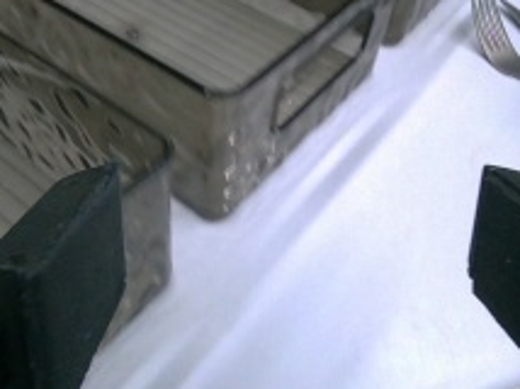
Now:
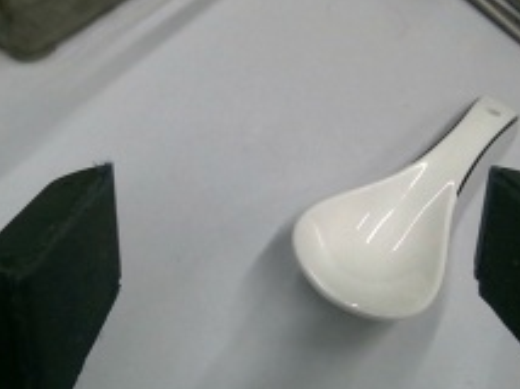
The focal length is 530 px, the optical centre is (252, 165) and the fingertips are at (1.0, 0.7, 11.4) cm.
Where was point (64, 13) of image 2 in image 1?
[246, 177]
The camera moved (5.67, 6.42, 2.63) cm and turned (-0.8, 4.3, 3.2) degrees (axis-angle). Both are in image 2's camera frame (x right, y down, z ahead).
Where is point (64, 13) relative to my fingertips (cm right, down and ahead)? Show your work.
Same point in image 1: (246, 177)
Lens distortion: small
Corrected for the turn = (246, 177) rotated by (0.8, -4.3, -3.2) degrees = (207, 171)
Disparity in y = 171 - 13 = 158 px
Pixels from centre = 171 - 165 = 6 px
Depth = (focal length × move down - pixels from centre × move ahead) / disparity = (530 × 6.42 - 6 × 2.63) / 158 = (3402.6 - 15.78) / 158 = 3386.82 / 158 = 21.4 cm
Right of the camera = (x - centre x) × depth / focal length = (64 - 252) × 21.4 / 530 = -7.6 cm
Down from the camera = (y - centre y) × depth / focal length = (13 - 165) × 21.4 / 530 = -6.1 cm
Offset = (right, down, depth) - fingertips = (-7.6, -6.1, 21.4) - (1.0, 0.7, 11.4) = (-8.6, -6.8, 10.0) cm
If I closed now, would that point be between the fingertips? no
